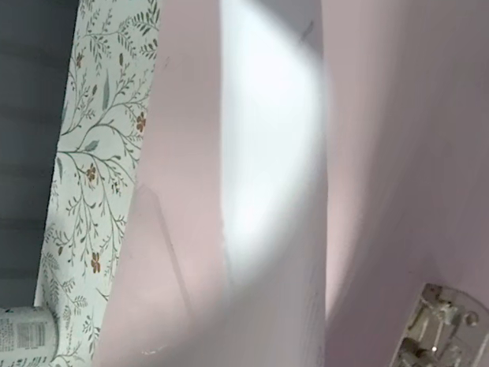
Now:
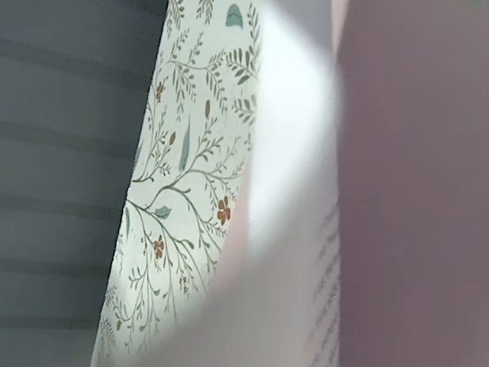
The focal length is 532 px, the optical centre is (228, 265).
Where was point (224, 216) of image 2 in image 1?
[141, 126]
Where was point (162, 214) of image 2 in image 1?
[91, 147]
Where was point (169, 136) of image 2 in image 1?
[92, 89]
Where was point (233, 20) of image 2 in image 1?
out of view
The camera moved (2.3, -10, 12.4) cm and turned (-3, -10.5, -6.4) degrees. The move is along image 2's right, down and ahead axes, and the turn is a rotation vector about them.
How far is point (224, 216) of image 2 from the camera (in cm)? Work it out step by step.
Match in image 1: (141, 126)
Lens distortion: small, but non-square pixels can throw off triangulation
Estimated depth ≈ 28.2 cm
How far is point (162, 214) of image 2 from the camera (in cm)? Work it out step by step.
Match in image 1: (91, 147)
Lens distortion: small, but non-square pixels can throw off triangulation
Estimated depth ≈ 36.1 cm
